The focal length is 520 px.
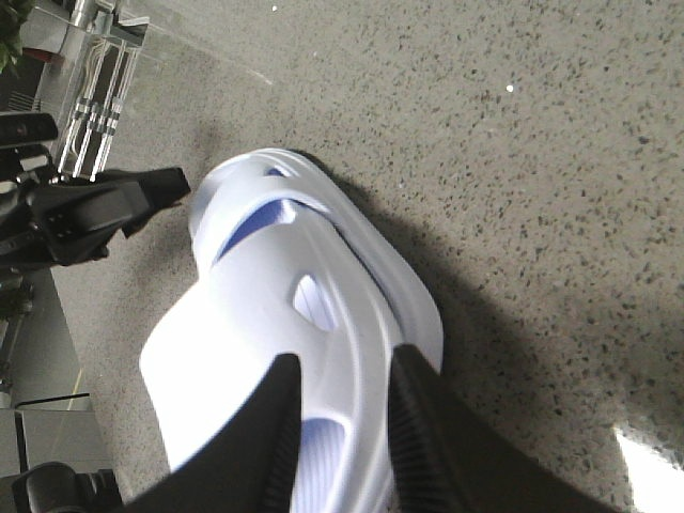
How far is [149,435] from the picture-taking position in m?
0.445

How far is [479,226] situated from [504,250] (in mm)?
18

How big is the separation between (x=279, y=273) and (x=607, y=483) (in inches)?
5.29

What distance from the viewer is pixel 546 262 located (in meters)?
0.200

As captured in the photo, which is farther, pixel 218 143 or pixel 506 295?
pixel 218 143

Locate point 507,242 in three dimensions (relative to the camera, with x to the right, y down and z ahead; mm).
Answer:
(66, -1, 216)

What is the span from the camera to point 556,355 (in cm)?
18.9

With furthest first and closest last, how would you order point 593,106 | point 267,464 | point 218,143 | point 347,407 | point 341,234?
point 218,143 > point 341,234 > point 593,106 > point 347,407 > point 267,464

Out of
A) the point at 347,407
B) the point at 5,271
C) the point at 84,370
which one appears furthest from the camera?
the point at 84,370

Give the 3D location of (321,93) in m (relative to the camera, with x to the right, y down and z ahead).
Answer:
(-0.017, -0.103, 0.355)

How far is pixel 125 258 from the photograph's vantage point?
61.1 cm

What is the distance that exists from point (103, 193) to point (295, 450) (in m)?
0.280

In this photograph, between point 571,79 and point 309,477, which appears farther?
point 571,79

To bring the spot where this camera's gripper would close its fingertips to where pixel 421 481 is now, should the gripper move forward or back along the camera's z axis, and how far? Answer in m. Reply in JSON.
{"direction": "back", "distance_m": 0.026}

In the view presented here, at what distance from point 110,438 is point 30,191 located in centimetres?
28.5

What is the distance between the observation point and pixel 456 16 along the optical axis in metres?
0.270

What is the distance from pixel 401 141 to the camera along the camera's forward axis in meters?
0.280

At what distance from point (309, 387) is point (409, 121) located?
0.521 feet

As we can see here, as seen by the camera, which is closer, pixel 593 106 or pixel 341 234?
pixel 593 106

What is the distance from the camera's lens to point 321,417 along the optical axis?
0.583ft

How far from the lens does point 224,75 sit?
0.500 metres

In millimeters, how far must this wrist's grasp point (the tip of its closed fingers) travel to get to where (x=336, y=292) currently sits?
88

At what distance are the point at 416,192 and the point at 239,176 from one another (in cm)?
12.2

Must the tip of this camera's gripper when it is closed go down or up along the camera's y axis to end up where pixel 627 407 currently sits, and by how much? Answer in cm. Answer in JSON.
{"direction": "down", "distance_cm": 2.0}

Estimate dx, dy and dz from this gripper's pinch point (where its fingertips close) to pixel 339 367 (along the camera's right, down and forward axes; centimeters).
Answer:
(-0.3, 1.1, 6.8)

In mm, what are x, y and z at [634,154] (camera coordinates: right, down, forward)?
(101, -32, 184)

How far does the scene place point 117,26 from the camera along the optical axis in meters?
0.959
